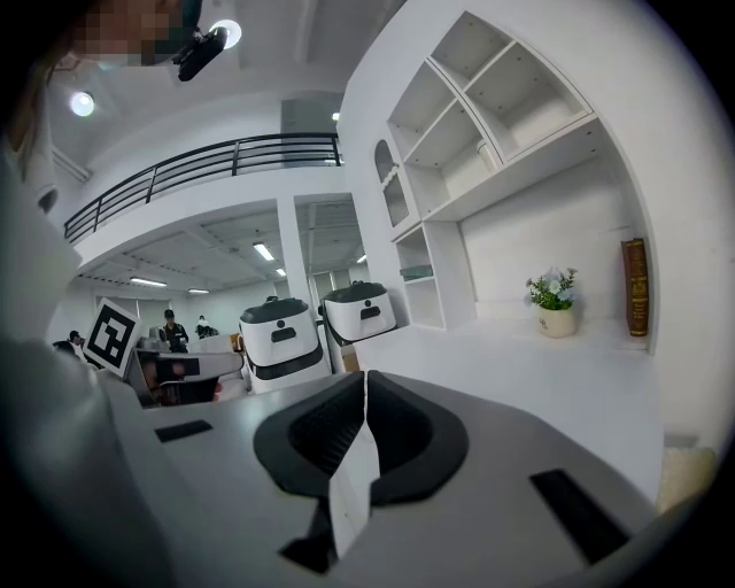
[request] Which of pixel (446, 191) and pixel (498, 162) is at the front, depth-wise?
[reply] Pixel (498, 162) is nearer.
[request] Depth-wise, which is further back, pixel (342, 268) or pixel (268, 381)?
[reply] Pixel (342, 268) is the farther one.
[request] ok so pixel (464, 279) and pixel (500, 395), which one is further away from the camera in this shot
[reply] Farther: pixel (464, 279)
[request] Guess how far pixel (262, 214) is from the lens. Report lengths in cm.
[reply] 246.2 cm or so.
